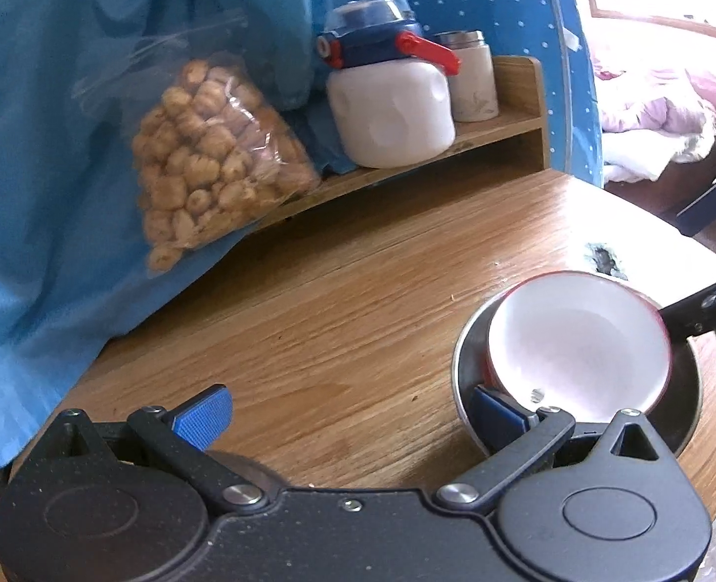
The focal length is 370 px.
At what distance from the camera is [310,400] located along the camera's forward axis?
231 millimetres

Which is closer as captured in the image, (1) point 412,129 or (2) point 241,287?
(1) point 412,129

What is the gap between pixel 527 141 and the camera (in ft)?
1.303

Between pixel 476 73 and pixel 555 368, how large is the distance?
1.128ft

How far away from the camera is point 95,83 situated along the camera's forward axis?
0.241 m

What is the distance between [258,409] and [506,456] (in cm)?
19.7

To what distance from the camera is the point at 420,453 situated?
0.183 metres

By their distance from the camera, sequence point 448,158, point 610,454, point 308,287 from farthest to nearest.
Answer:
point 448,158
point 308,287
point 610,454

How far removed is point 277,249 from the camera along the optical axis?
0.408 meters

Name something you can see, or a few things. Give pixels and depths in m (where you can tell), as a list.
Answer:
- dark metal bowl [684, 403]
- white bowl [580, 344]: 0.145 m
- wooden table [347, 314]: 0.289 m

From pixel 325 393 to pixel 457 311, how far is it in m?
0.110

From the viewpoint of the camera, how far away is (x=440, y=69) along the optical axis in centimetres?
27.8

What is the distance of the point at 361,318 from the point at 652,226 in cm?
29.1

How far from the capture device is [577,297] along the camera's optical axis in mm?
154

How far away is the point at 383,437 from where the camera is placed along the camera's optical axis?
0.197 metres

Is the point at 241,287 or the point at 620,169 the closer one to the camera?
the point at 241,287

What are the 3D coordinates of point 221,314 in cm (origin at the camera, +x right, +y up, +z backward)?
(-12.9, -2.1, -33.6)

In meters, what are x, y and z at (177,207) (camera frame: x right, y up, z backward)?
(-0.142, 0.067, -0.263)
